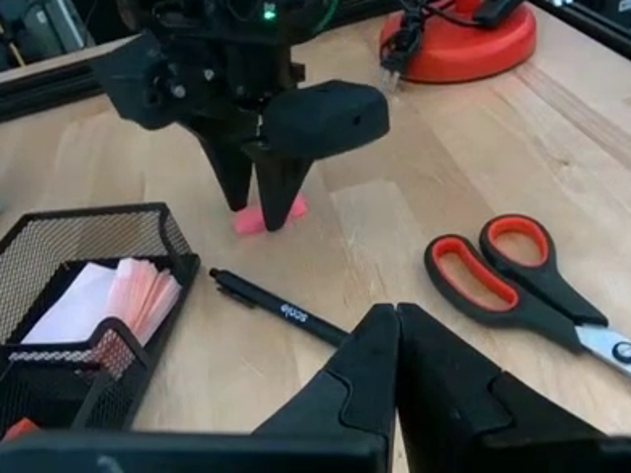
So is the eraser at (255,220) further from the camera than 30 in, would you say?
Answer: nope
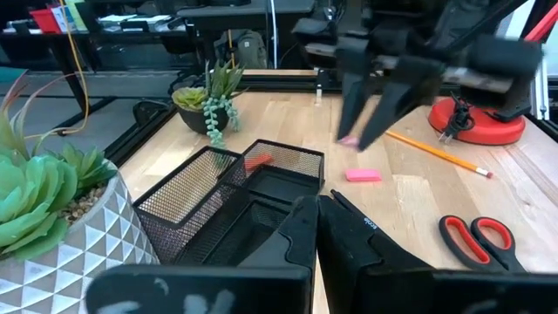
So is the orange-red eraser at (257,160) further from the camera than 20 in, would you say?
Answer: nope
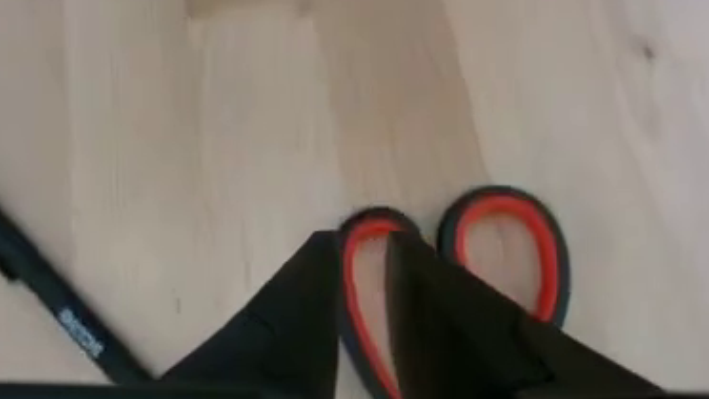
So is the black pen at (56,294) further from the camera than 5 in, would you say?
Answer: yep
